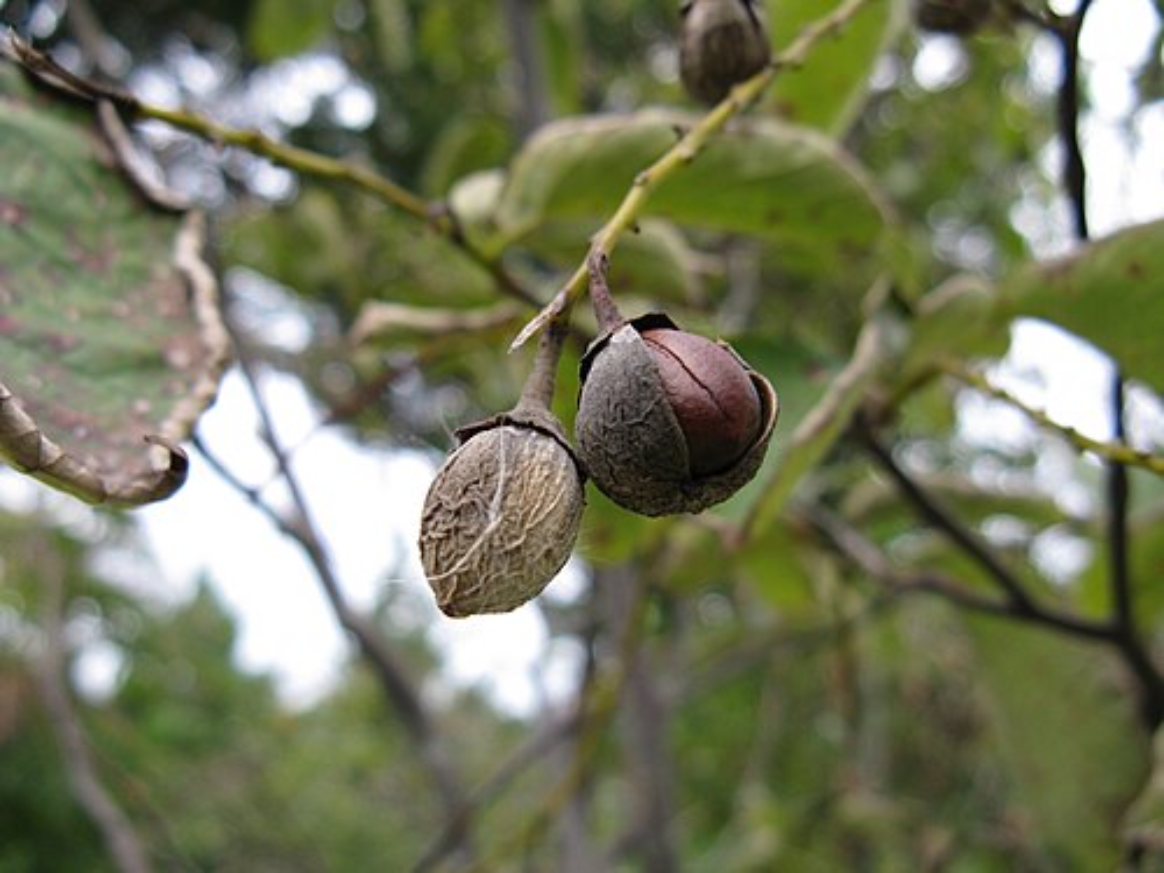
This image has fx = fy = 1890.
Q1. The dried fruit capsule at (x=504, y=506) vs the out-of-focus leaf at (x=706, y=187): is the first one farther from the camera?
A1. no

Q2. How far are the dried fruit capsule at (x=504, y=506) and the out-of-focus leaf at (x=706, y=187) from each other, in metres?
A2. 0.068 m

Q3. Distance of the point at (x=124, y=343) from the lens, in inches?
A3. 6.1 in

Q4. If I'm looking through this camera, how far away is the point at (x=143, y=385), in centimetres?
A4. 15.2 cm

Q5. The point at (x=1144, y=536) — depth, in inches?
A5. 9.1 in

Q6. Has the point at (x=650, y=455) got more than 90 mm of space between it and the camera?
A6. yes

